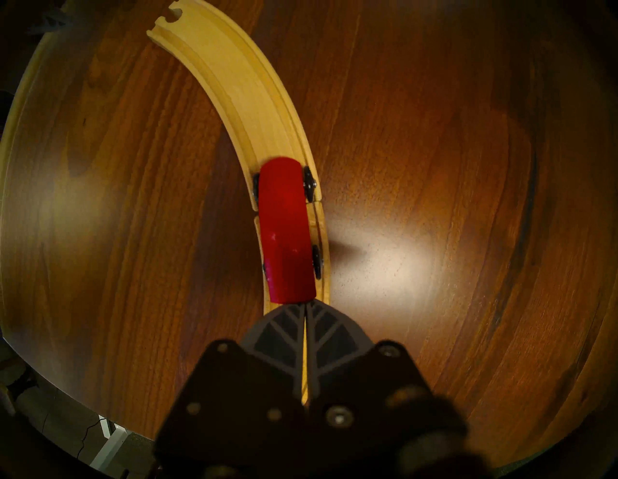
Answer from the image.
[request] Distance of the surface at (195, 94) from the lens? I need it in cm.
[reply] 13.5 cm
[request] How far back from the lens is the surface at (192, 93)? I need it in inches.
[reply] 5.3 in
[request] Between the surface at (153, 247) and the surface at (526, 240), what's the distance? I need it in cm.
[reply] 26.3 cm
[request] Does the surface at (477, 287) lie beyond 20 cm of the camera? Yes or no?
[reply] no
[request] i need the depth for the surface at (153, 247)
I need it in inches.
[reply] 5.8 in
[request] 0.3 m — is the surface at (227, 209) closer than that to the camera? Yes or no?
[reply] yes
